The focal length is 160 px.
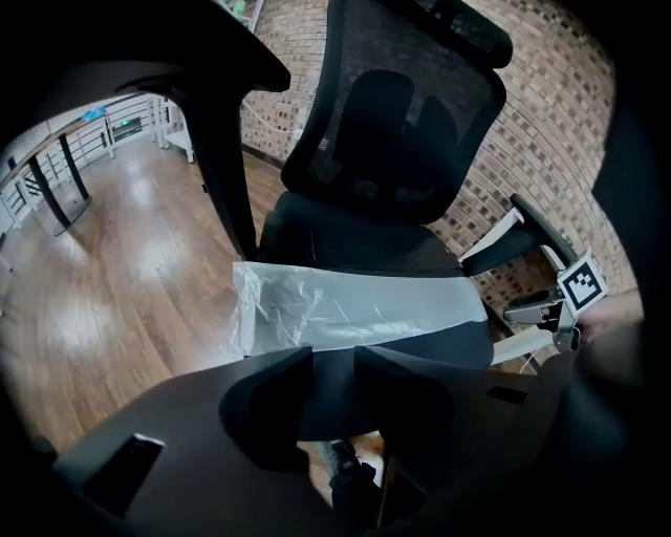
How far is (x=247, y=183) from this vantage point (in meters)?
1.080

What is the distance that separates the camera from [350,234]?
30.6 cm

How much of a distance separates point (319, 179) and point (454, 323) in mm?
412

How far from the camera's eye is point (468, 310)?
275 millimetres

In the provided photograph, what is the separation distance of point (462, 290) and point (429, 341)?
194mm

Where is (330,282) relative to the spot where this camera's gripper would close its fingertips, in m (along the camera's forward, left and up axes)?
(0.108, 0.014, 0.031)

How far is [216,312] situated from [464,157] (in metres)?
0.959

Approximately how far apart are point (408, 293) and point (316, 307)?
16.5 cm

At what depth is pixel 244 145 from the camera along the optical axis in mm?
1326

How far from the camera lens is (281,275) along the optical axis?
0.642ft

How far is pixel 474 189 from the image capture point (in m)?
0.667

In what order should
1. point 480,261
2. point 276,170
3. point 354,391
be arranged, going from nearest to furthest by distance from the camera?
point 354,391
point 480,261
point 276,170

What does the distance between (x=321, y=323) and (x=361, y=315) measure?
0.185 feet

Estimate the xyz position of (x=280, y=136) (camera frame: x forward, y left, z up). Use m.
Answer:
(1.088, 0.465, 1.107)

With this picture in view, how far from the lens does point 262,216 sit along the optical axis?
914 mm

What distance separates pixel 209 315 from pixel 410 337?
676 millimetres

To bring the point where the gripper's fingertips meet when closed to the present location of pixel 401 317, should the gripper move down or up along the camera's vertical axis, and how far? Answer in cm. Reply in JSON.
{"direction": "down", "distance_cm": 2.3}

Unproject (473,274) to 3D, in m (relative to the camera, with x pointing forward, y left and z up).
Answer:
(0.352, -0.379, -0.022)

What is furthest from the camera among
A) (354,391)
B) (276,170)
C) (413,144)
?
(276,170)

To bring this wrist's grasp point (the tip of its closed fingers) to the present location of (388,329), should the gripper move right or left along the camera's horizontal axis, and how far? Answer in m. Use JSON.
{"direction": "right", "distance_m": 0.065}

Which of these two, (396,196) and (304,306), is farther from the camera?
(396,196)

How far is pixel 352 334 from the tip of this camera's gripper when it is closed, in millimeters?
78

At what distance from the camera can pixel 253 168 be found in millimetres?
1227

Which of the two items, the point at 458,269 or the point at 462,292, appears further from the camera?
the point at 458,269

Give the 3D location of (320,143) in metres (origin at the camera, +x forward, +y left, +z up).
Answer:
(0.268, 0.029, 0.246)

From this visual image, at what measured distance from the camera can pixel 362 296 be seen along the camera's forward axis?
0.222 m
